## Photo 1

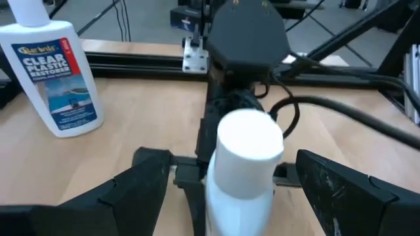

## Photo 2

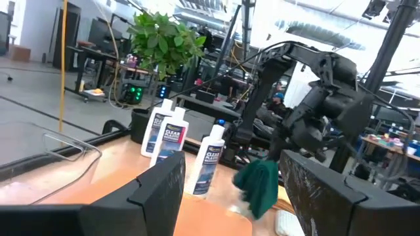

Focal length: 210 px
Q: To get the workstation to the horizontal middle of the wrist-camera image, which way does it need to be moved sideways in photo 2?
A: right
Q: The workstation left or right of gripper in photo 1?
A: left
